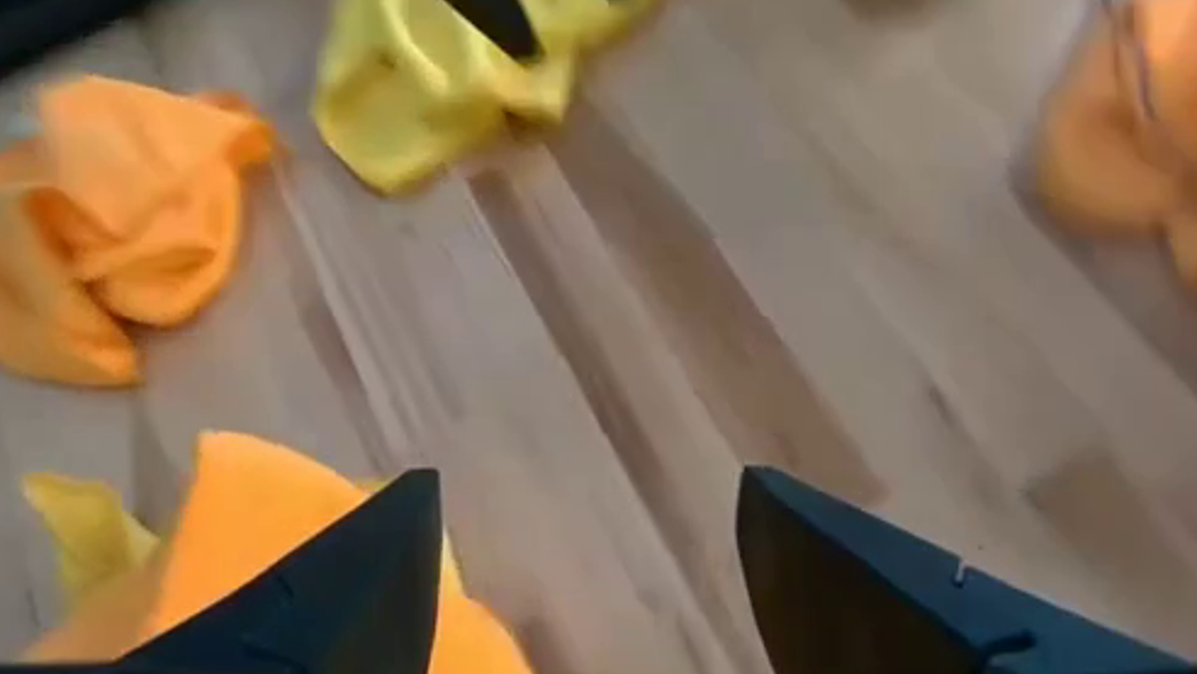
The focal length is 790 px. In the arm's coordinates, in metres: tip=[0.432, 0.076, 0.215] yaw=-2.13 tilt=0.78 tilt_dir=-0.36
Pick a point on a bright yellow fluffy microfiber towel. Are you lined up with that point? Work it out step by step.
Bright yellow fluffy microfiber towel: at (422, 86)
Spot straight below the gripper: (664, 634)
Error right in the picture: about -0.098 m
Error up in the picture: about 0.250 m
Picture right, in the arm's axes = (cos(yaw), sin(yaw)) = (cos(-2.13), sin(-2.13)) = (-0.531, -0.848)
Picture up, in the arm's axes = (-sin(yaw), cos(yaw)) = (0.848, -0.531)
Move = error right * picture right + error up * picture up = -0.098 * (-0.531, -0.848) + 0.250 * (0.848, -0.531) = (0.264, -0.050) m
Goal = tip + move = (0.432, 0.076) + (0.264, -0.050) = (0.696, 0.026) m
Distance to move = sqrt(0.264^2 + (-0.050)^2) = 0.269 m
Lined up (within 0.02 m)? 0.269 >= 0.02, so no
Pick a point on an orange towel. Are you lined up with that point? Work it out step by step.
Orange towel: at (76, 232)
Spot straight below the gripper: (664, 634)
Error right in the picture: about -0.256 m
Error up in the picture: about 0.176 m
Picture right, in the arm's axes = (cos(yaw), sin(yaw)) = (cos(-2.13), sin(-2.13)) = (-0.531, -0.848)
Picture up, in the arm's axes = (-sin(yaw), cos(yaw)) = (0.848, -0.531)
Move = error right * picture right + error up * picture up = -0.256 * (-0.531, -0.848) + 0.176 * (0.848, -0.531) = (0.285, 0.124) m
Goal = tip + move = (0.432, 0.076) + (0.285, 0.124) = (0.717, 0.200) m
Distance to move = sqrt(0.285^2 + 0.124^2) = 0.311 m
Lined up (within 0.02 m)? 0.311 >= 0.02, so no
